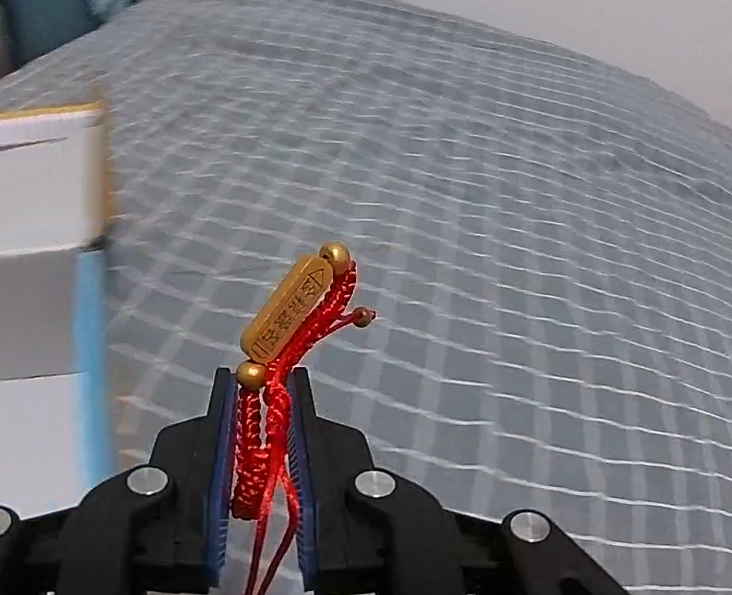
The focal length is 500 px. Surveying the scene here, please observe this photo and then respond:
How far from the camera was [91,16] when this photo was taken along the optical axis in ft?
2.773

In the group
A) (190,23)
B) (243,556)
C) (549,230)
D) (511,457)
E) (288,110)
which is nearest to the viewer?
(243,556)

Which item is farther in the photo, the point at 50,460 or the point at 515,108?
the point at 515,108

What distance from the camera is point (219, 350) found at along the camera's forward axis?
367mm

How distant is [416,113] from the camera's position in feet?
2.449

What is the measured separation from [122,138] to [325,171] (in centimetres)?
26.3

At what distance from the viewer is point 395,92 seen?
78.7cm

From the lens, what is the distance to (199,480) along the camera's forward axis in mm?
79

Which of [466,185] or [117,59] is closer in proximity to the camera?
[466,185]

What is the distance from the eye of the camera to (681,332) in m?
0.514

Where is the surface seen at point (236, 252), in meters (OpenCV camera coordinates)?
(-0.119, -0.041, 0.452)

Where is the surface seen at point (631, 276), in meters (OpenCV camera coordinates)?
(0.335, -0.020, 0.567)

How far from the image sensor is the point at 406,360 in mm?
400

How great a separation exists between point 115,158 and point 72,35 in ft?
1.863

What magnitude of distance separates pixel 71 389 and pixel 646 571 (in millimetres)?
452

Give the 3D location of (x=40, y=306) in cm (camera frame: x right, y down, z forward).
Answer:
(-20.3, 0.9, 27.0)

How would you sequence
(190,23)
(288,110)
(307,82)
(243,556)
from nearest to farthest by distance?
1. (243,556)
2. (288,110)
3. (307,82)
4. (190,23)

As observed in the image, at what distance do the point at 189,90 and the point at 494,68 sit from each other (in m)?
0.569

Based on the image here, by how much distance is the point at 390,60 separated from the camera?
0.841 metres

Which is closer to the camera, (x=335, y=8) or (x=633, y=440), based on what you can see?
(x=633, y=440)

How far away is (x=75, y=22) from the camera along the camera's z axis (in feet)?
2.651

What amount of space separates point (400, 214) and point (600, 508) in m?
0.366

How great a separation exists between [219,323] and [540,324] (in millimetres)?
296
